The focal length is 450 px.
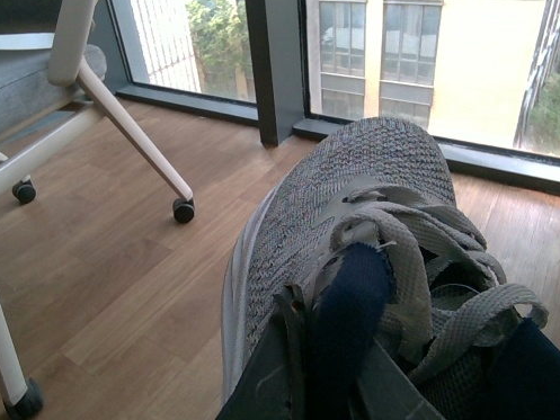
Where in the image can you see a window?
(412, 14)

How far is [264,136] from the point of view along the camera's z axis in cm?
139.9

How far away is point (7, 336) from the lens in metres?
0.639

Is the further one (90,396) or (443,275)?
(90,396)

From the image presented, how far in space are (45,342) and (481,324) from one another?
90.3 centimetres

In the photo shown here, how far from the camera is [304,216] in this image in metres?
0.159

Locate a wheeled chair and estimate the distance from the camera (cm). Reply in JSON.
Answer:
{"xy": [7, 94], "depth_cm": 64.9}

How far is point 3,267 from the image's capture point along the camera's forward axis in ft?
3.334

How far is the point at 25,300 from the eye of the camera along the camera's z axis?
0.924m

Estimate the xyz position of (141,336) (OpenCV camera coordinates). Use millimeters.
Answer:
(-256, 233, 823)

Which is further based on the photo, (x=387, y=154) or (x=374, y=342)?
(x=387, y=154)

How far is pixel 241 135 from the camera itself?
4.848 feet

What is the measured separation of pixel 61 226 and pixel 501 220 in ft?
3.432

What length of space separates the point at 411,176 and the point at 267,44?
1.147 metres

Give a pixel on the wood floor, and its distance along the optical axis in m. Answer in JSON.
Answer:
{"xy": [129, 296], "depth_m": 0.910}

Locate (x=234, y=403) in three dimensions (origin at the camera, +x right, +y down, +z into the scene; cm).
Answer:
(-0.7, 2.8, 6.5)

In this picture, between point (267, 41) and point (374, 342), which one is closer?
point (374, 342)

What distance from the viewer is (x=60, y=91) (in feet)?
2.327

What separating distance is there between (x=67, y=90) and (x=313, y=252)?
2.388ft

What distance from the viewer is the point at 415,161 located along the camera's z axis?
0.167 metres
